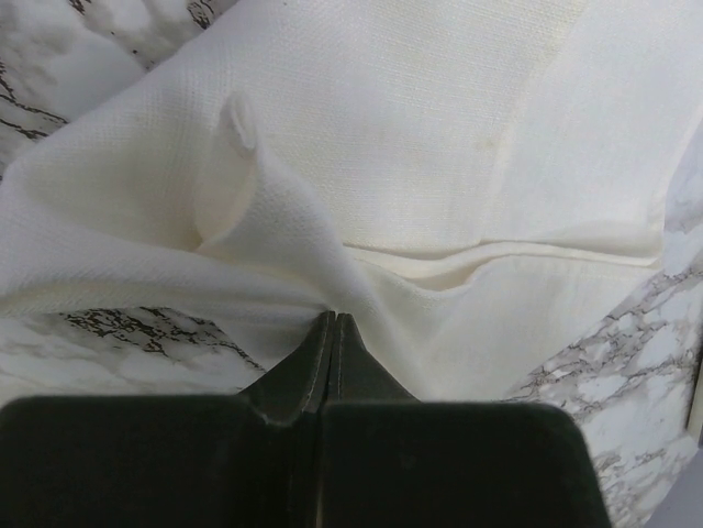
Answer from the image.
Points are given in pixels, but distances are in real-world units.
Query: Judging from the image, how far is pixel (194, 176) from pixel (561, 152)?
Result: Approx. 151mm
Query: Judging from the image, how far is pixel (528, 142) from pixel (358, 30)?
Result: Approx. 87mm
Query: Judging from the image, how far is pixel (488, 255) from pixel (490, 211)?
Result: Approx. 20mm
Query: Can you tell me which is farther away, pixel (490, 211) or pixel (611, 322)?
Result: Pixel (611, 322)
